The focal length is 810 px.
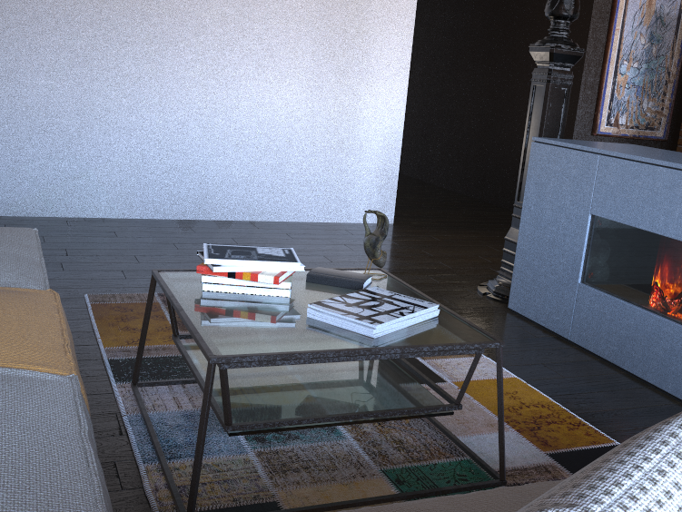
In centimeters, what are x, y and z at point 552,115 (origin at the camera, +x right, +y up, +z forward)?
(104, 69, 392)

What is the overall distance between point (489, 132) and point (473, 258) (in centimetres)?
279

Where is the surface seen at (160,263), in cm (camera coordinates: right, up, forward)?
(-92, -4, 416)

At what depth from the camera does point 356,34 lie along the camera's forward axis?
5.48 meters

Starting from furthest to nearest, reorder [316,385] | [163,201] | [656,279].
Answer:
1. [163,201]
2. [656,279]
3. [316,385]

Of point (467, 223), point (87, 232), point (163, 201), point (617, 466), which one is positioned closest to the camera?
point (617, 466)

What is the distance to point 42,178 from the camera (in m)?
4.98

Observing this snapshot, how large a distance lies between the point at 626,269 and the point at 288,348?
5.89ft

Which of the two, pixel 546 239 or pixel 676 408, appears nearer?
pixel 676 408

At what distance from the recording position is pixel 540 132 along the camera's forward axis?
154 inches

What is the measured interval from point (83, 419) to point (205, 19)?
4.02 meters

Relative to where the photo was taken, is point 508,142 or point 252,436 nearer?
point 252,436

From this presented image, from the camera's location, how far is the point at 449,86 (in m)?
8.15

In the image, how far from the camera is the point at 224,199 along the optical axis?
5420mm

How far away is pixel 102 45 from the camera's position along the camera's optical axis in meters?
4.92

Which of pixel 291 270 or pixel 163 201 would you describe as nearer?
pixel 291 270

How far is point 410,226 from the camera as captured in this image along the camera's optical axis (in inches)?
232

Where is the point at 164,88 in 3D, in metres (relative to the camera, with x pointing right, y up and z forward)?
(-1.10, 1.05, 5.11)

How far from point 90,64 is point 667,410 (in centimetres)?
380

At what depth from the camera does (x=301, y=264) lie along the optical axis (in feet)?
7.63

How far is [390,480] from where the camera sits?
6.90ft

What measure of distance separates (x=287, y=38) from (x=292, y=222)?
4.02 ft

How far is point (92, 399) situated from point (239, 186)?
10.2ft
